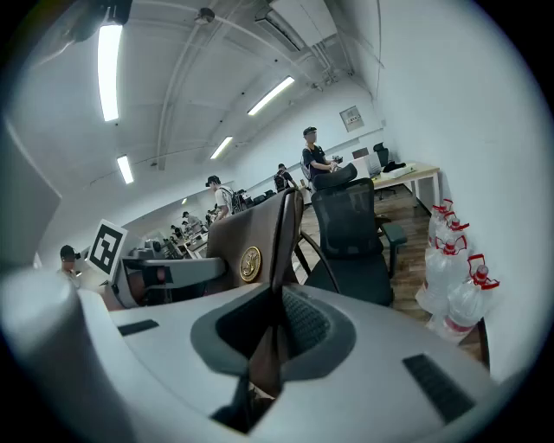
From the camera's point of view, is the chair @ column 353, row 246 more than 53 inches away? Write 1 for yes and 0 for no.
0

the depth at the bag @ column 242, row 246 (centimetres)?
Approx. 14.7 centimetres

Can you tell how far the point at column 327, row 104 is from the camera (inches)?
Approx. 100.1 inches

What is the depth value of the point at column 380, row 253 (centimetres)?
Approx. 74.1 centimetres

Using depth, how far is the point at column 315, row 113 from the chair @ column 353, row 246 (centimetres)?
Approx. 361.8 centimetres

